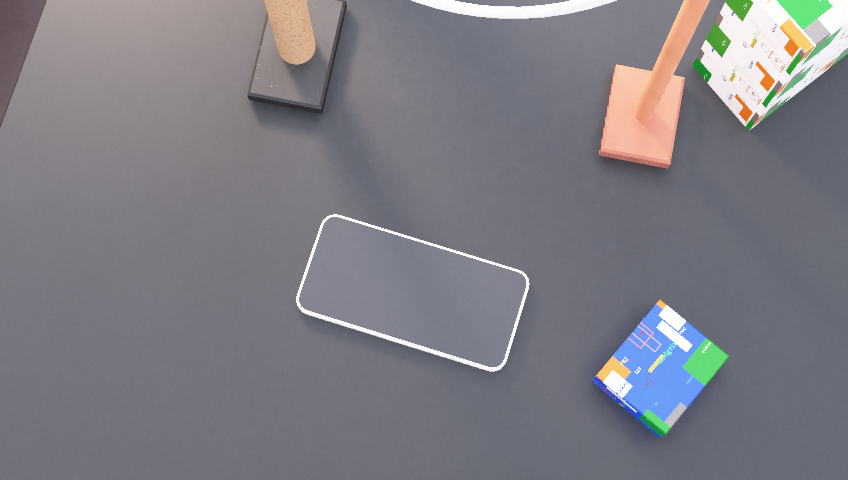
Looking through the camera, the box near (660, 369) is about 39.8 inches away.
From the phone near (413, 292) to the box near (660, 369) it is 7.2 inches.
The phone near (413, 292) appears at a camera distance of 41.1 inches.
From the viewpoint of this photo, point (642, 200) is 42.1 inches away.
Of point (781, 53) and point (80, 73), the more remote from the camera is point (80, 73).
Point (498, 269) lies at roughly 41.3 inches from the camera.
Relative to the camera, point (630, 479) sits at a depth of 40.3 inches.
